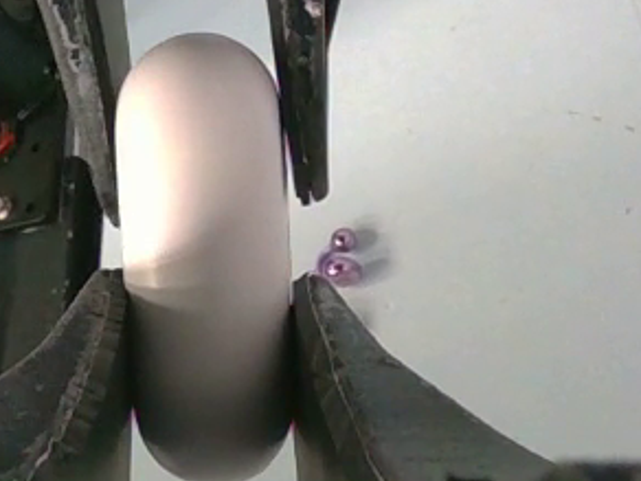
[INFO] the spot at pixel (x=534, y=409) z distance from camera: 16.5 inches.
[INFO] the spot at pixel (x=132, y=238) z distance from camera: 5.0 inches.
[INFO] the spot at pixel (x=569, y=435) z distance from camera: 16.1 inches.
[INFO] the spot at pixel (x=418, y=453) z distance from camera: 3.2 inches.
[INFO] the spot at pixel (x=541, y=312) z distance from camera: 16.9 inches.
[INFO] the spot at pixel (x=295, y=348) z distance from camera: 5.1 inches.
